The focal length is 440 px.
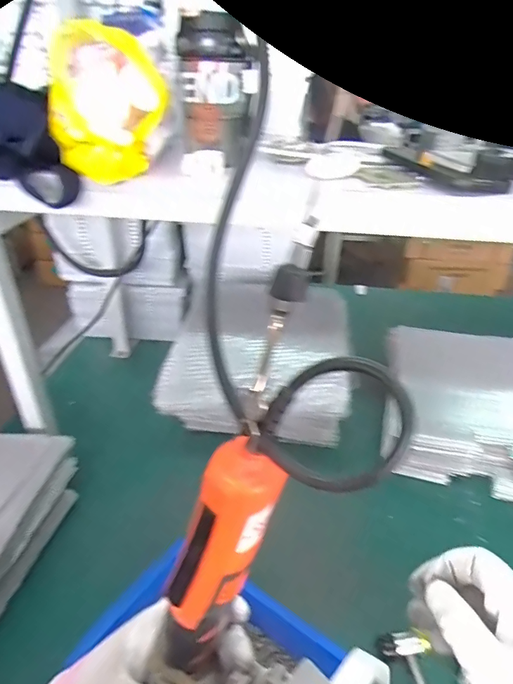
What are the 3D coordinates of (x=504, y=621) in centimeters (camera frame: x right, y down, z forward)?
(15.0, 17.0, 26.5)

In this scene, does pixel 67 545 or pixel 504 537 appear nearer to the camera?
pixel 504 537

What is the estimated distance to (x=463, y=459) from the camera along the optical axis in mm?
698

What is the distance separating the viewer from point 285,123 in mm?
807

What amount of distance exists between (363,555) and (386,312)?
29.60 inches

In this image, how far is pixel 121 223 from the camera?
32.41 inches

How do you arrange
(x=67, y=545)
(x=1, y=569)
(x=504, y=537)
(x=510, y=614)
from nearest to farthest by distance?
(x=510, y=614)
(x=1, y=569)
(x=504, y=537)
(x=67, y=545)

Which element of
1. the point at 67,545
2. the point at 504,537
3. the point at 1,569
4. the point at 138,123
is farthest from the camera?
the point at 67,545

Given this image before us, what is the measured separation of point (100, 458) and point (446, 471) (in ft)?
1.895

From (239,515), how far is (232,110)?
0.468 metres

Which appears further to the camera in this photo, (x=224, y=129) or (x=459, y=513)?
(x=459, y=513)

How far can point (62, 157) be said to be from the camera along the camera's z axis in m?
0.508

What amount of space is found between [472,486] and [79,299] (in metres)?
0.874

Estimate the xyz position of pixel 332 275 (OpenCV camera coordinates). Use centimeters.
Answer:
(45.7, -39.8, 262.5)

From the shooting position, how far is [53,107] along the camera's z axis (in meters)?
0.444

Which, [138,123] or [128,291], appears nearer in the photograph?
[138,123]

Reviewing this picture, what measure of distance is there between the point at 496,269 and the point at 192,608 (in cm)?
265.6

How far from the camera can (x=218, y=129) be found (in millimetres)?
524

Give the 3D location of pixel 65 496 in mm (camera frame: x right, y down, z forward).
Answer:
(-279, 226, 640)

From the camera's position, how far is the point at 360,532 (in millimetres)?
669

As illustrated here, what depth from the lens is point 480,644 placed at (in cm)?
25.8

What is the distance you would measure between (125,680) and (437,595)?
20.4 cm

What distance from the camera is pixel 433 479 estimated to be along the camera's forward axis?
705mm
